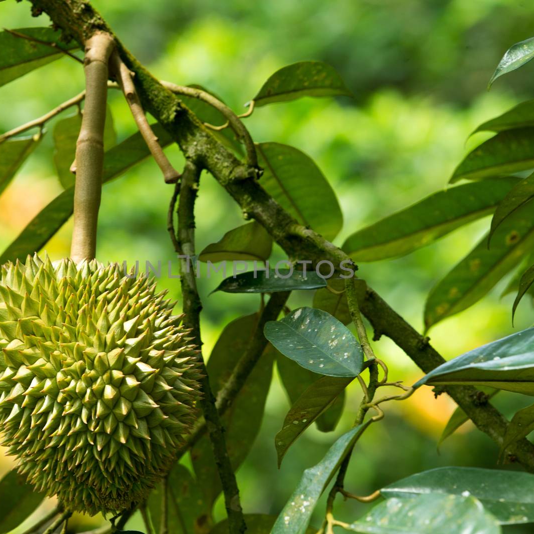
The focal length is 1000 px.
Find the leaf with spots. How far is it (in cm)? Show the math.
Pixel: (317, 343)
Opposite edges: (268, 322), (362, 363)
Size in the image = √((362 − 268)² + (363 − 322)²) = 103 px
Actual size ≈ 7.4 cm
Distance from the camera = focal length × actual size / size in the image = 1000 × 7.4 / 103 = 71.8 cm
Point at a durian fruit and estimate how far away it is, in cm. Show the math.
Pixel: (82, 379)
Opposite edges: (24, 263), (142, 496)
Size in the image = √((142 − 24)² + (496 − 263)²) = 261 px
Actual size ≈ 19.6 cm
Distance from the camera = focal length × actual size / size in the image = 1000 × 19.6 / 261 = 75.1 cm
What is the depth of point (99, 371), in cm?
73.4
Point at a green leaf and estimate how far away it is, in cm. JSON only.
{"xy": [510, 494], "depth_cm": 60.7}
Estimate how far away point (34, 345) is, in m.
0.752
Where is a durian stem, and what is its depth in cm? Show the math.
Pixel: (91, 147)
Opposite edges: (80, 261), (100, 32)
Size in the image = √((100 − 80)² + (261 − 32)²) = 230 px
Actual size ≈ 19.0 cm
Distance from the camera = focal length × actual size / size in the image = 1000 × 19.0 / 230 = 82.6 cm
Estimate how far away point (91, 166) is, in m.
0.826
